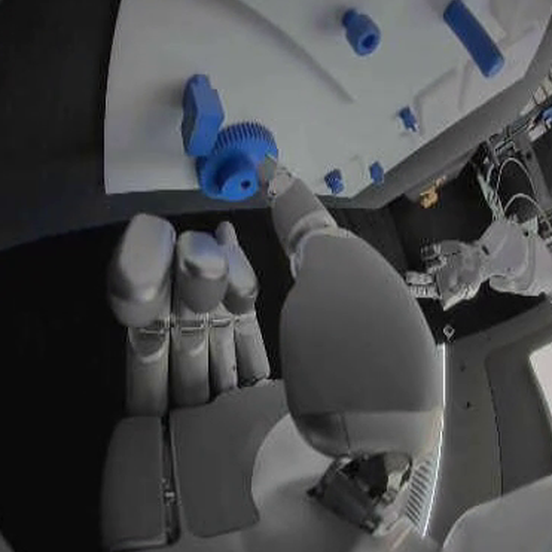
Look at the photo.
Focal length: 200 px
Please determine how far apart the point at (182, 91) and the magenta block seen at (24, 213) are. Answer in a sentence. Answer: No magenta block in view, so I can't say.
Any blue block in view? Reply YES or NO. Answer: YES.
